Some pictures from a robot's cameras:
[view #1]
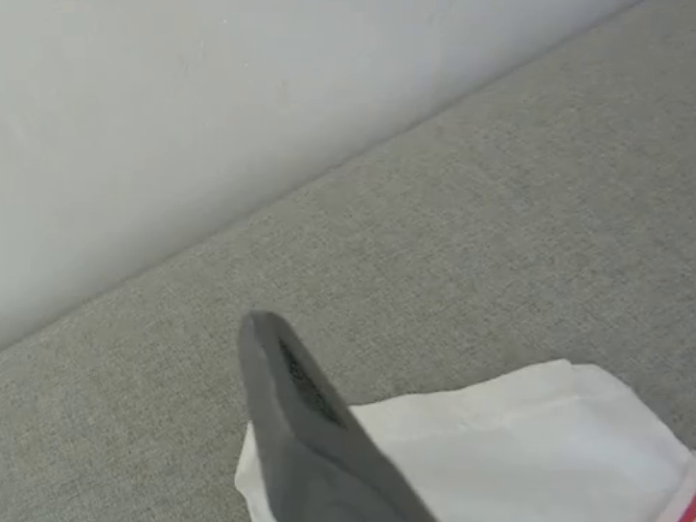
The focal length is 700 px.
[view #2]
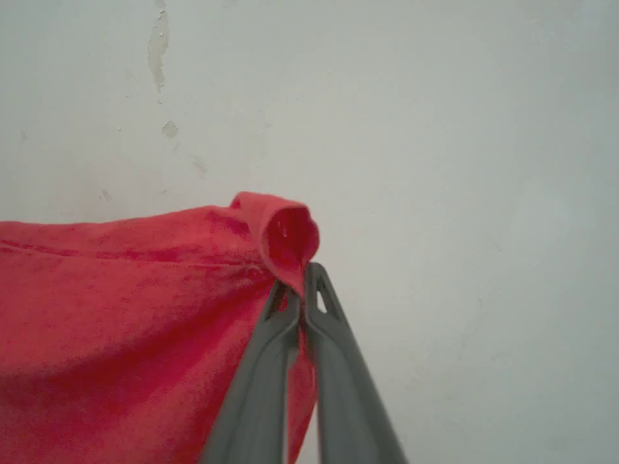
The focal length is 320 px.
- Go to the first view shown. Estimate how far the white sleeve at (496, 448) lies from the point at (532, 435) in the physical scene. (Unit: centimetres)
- 1.3 cm or so.
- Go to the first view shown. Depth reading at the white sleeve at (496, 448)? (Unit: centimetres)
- Depth: 27.3 cm.
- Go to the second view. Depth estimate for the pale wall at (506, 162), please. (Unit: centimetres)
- Somewhere near 30.1 cm.
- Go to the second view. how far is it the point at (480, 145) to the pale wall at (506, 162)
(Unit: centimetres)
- Best guess: 2.9 cm.
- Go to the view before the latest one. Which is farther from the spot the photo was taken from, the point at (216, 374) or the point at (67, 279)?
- The point at (67, 279) is the farther one.
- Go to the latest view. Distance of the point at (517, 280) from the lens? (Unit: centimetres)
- It's about 31.8 cm away.
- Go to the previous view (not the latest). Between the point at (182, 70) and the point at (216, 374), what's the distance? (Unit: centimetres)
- That's roughly 13.7 cm.
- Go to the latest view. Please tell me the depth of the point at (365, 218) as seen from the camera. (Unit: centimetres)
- 31.9 cm or so.
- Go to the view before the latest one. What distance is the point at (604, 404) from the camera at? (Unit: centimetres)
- 28.3 cm.
